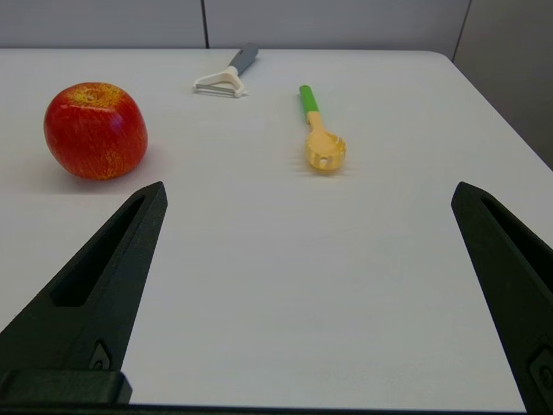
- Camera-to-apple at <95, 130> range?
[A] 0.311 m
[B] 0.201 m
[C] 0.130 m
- [A]
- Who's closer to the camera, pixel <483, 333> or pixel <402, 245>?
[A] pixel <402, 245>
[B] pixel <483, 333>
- [B]
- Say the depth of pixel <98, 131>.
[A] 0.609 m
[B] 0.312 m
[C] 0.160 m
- [B]
